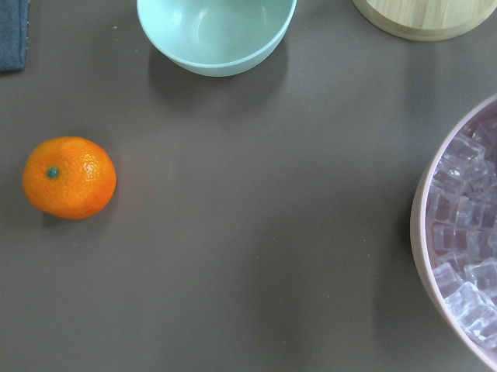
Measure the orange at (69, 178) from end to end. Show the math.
Real span: about 6.6 cm
Edges: (57, 215), (82, 139)
Span in the image = sqrt((82 - 57)^2 + (215 - 139)^2) = 80 px
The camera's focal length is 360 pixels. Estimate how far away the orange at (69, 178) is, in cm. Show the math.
Depth = focal length * real span / span in the image = 360 * 6.6 / 80 = 29.7 cm
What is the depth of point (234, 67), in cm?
29.5
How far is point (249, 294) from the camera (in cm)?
31.3
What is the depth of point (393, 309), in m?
0.301
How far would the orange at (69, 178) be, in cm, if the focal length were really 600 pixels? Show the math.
Depth = focal length * real span / span in the image = 600 * 6.6 / 80 = 49.5 cm
